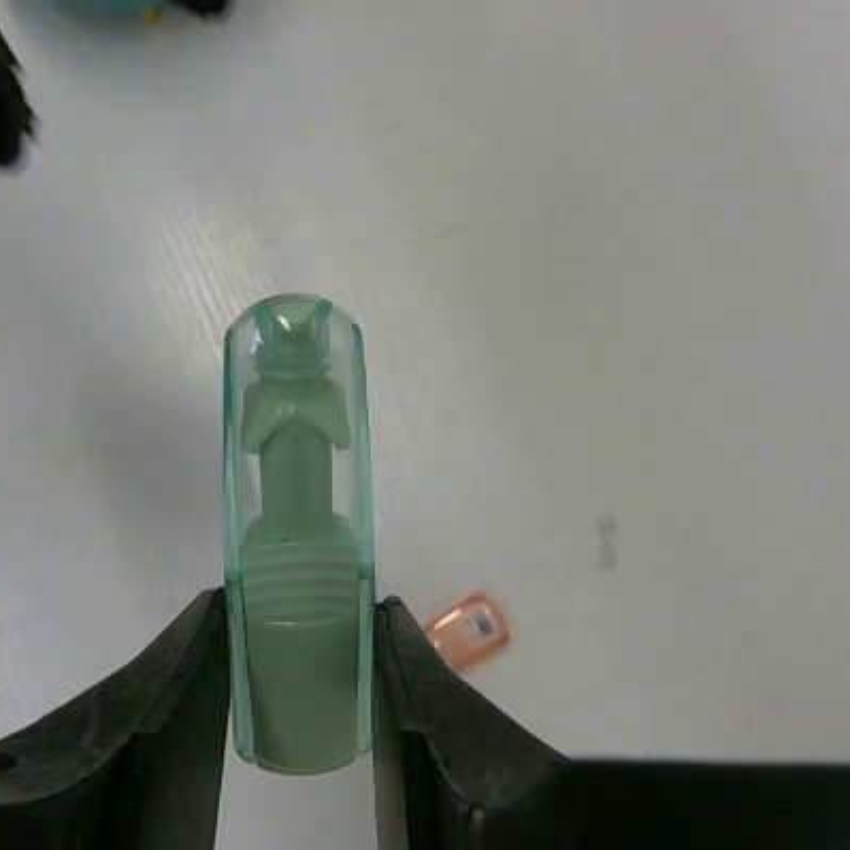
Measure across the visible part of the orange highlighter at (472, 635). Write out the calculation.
True span ~ 2.9 cm
Endpoints: (453, 606), (488, 658)
Apparent span = sqrt((488 - 453)**2 + (658 - 606)**2) = 63 px
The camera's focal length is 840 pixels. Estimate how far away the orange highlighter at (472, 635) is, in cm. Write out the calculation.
Distance from the camera = focal length * true span / apparent span = 840 * 2.9 / 63 = 38.7 cm
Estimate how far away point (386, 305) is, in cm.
42.2
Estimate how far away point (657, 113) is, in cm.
43.0
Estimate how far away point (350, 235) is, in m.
0.426
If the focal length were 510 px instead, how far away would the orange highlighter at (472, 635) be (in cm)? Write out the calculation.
Distance from the camera = focal length * true span / apparent span = 510 * 2.9 / 63 = 23.5 cm
